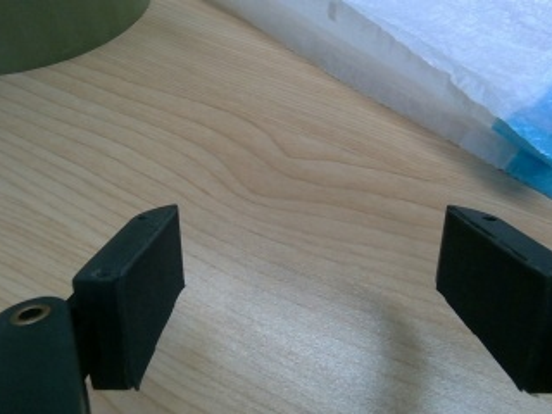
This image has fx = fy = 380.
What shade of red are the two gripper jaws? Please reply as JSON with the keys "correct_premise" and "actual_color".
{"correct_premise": false, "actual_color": "black"}

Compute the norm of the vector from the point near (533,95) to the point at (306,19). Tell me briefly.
Best guess: 12.6 centimetres.

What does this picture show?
It shows two black gripper jaws over a light wood-grain surface, with a rounded green object and a white and blue item partly visible at the top.

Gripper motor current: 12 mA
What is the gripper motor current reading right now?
The gripper motor current is 12 mA.

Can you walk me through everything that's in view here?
A light wood-grain surface fills most of the view, with two black gripper jaws reaching in from the left and right. Part of a rounded green object is at the top left, and something white and translucent with blue areas is at the top right. The space between the jaws is empty.

